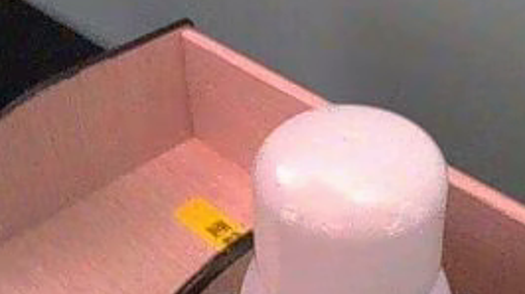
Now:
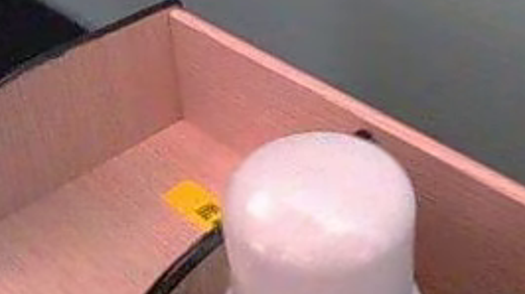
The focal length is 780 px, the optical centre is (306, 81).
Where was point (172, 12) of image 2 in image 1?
[184, 32]
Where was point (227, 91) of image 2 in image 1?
[238, 111]
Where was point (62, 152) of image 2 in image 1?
[75, 170]
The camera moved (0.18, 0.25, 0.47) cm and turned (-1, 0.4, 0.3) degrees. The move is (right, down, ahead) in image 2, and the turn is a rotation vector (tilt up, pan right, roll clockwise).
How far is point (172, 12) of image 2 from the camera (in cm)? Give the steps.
Same point in image 1: (184, 32)
Lens distortion: small
Corrected for the turn = (184, 32) rotated by (1, -0.4, -0.3) degrees = (178, 19)
Shift in y = 19 − 12 = 7 px, too small to triangulate
Depth by eye ≈ 31.1 cm
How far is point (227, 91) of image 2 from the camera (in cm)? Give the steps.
Same point in image 1: (238, 111)
Lens distortion: small
Corrected for the turn = (238, 111) rotated by (1, -0.4, -0.3) degrees = (233, 98)
Shift in y = 98 − 91 = 7 px, too small to triangulate
Depth by eye ≈ 30.4 cm
